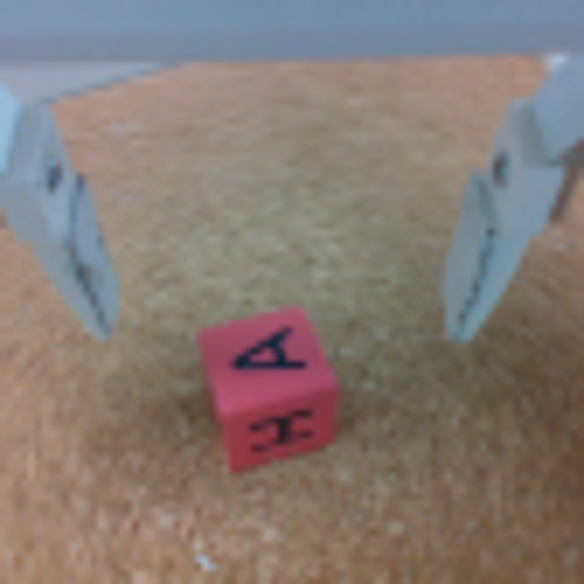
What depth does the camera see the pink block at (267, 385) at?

20.2 centimetres

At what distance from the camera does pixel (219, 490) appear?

22.0 centimetres

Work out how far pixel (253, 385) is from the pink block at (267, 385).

0.4 centimetres

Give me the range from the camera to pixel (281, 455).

22.2 centimetres

